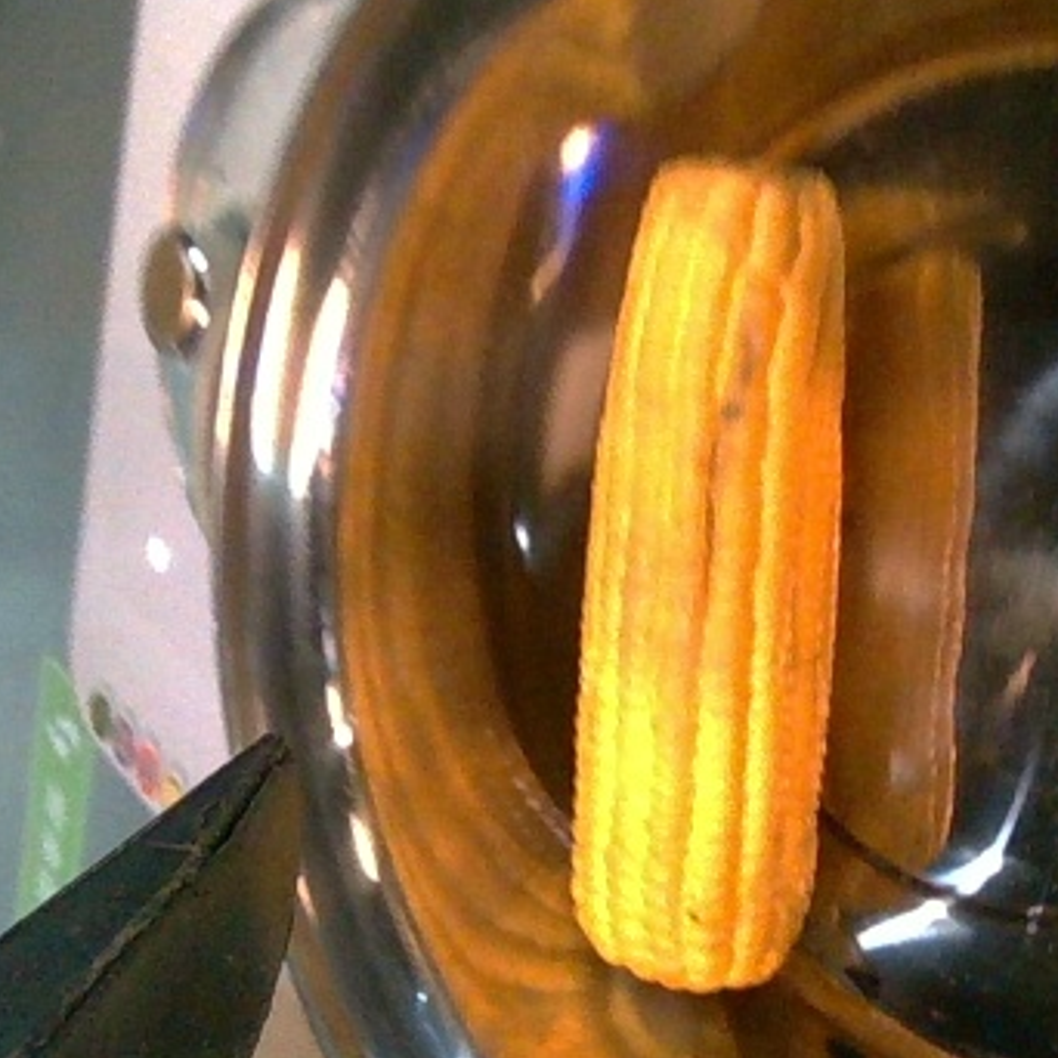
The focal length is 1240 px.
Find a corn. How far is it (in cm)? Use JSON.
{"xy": [713, 567], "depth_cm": 21.7}
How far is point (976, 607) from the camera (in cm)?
24.2
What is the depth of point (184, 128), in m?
0.520
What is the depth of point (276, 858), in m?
0.096
